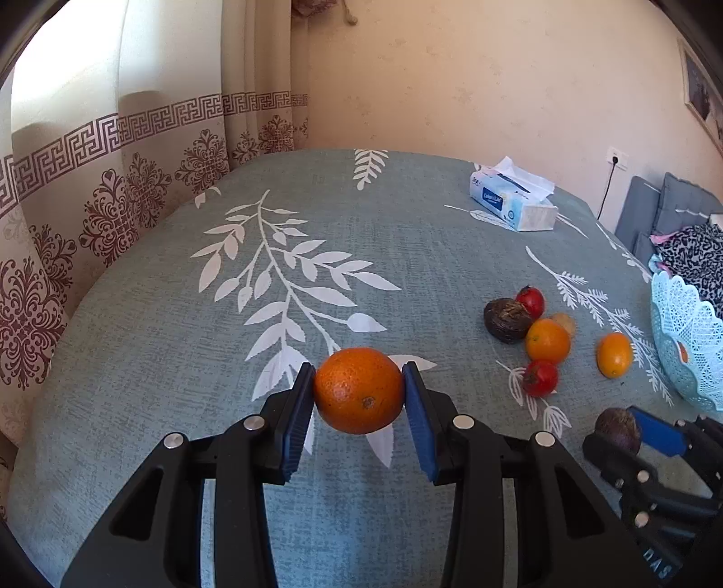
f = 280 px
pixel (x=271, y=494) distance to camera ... 11 cm.
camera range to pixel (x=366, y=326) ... 21 cm.
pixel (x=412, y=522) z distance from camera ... 10 cm.
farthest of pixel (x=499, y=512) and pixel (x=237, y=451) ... Pixel (x=237, y=451).
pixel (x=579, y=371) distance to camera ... 17 cm.
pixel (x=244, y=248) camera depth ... 27 cm.
